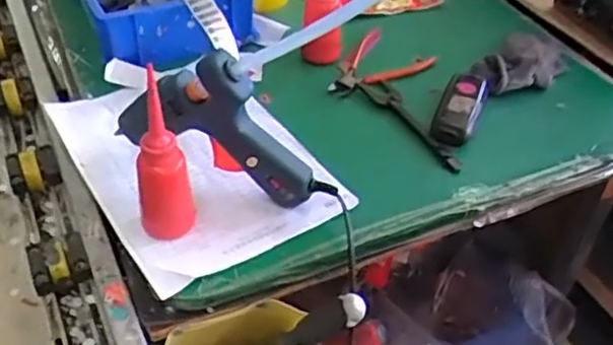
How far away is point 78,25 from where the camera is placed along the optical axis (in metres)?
0.890

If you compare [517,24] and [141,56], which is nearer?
[141,56]

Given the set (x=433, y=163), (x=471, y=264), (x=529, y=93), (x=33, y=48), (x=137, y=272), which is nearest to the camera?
(x=137, y=272)

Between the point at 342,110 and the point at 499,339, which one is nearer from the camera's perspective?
the point at 342,110

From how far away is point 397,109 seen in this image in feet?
2.477

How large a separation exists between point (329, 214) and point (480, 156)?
0.584 feet

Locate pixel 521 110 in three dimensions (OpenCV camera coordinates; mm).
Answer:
(245, -71, 750)

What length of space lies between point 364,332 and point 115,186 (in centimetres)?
28.0

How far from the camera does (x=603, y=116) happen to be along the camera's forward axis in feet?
2.454

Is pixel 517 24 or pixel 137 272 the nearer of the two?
pixel 137 272

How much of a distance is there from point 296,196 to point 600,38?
0.513m

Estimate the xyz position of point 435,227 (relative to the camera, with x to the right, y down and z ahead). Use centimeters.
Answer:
(12.5, 5.3, 63.4)

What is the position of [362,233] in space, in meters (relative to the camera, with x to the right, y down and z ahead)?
(0.052, 0.057, 0.608)

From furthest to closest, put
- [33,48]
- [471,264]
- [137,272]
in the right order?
[471,264], [33,48], [137,272]

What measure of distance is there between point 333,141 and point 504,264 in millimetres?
378

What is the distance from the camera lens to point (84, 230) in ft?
2.079

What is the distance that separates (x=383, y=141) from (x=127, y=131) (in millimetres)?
269

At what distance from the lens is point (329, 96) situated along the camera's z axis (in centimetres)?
77.6

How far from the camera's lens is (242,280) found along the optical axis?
56.6 centimetres

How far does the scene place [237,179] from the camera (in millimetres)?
647

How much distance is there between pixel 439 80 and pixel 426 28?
12.8 centimetres

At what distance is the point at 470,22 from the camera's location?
92.4 cm

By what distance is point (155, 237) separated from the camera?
60.1 centimetres
